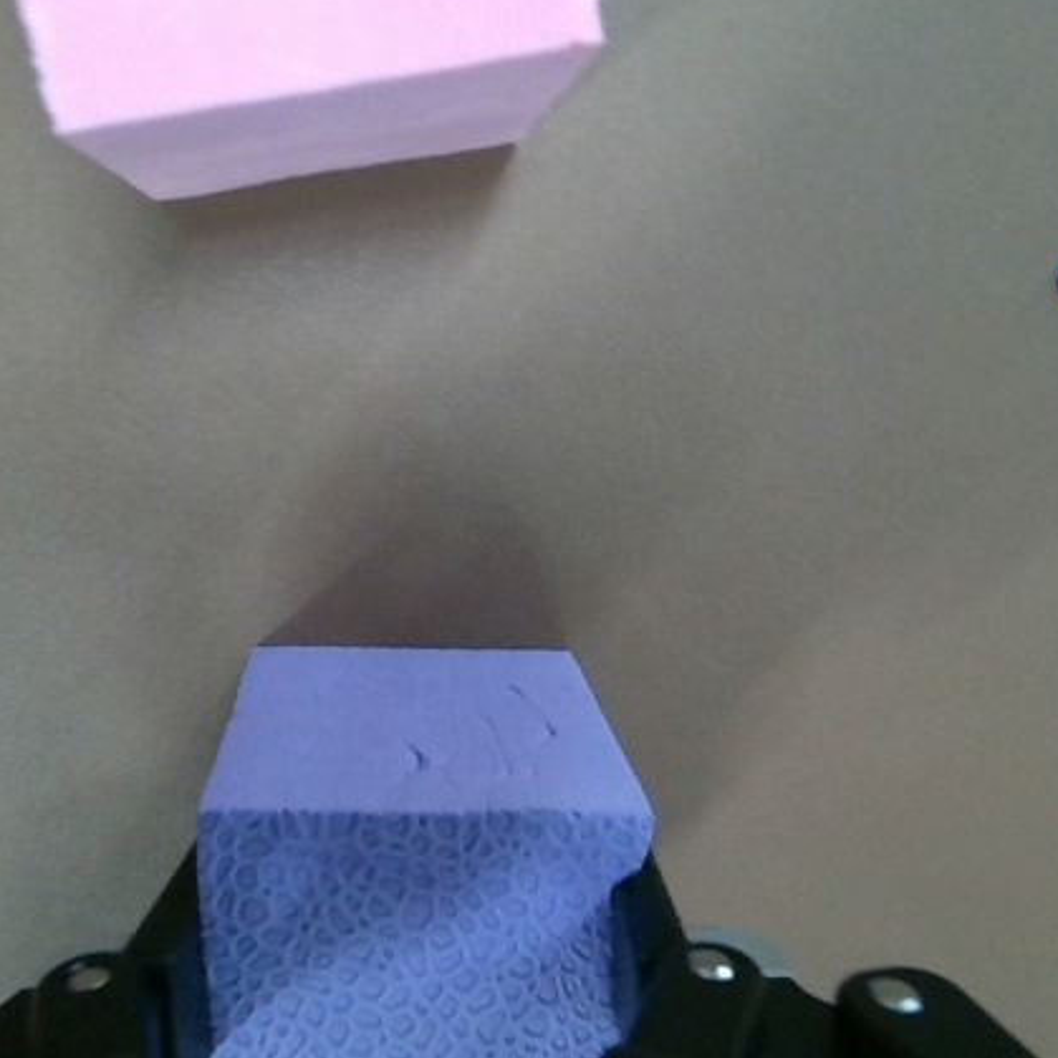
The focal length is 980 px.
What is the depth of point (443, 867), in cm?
13.1
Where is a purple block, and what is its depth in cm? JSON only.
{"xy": [425, 816], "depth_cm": 12.9}
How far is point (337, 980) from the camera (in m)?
0.131
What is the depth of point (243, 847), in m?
0.126
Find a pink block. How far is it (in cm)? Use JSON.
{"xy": [218, 46], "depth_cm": 10.6}
